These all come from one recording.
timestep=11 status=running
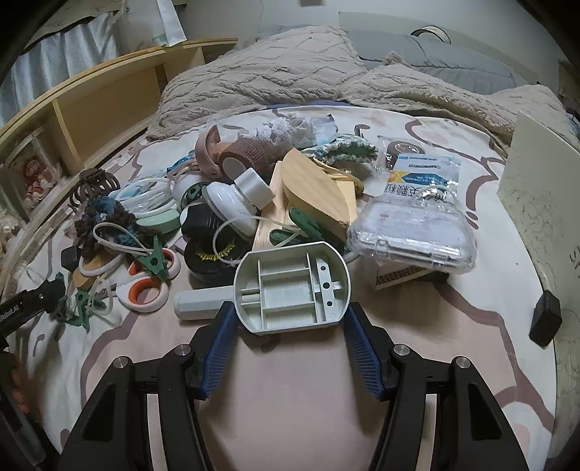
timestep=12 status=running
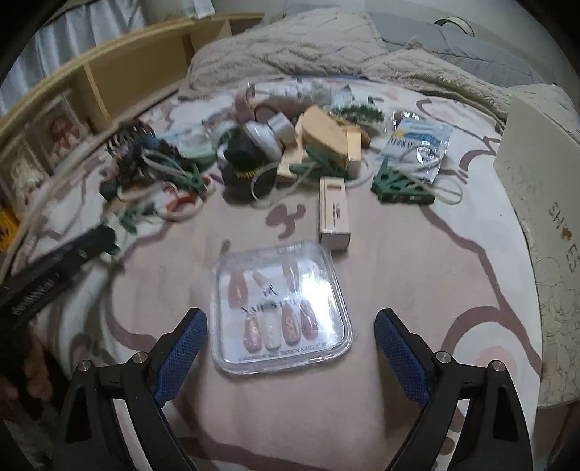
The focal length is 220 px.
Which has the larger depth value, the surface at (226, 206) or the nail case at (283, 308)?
the surface at (226, 206)
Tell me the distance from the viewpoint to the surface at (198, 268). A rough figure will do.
6 inches
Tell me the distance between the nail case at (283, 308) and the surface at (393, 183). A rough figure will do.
5 inches
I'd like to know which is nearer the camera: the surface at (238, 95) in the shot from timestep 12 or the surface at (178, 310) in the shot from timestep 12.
the surface at (178, 310) in the shot from timestep 12
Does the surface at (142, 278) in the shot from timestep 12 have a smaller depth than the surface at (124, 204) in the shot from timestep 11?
yes
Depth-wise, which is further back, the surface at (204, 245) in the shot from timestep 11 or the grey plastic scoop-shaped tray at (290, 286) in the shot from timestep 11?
the surface at (204, 245) in the shot from timestep 11
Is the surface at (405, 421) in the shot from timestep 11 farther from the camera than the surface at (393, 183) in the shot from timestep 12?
no
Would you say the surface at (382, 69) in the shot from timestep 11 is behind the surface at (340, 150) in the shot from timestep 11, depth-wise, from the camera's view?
yes
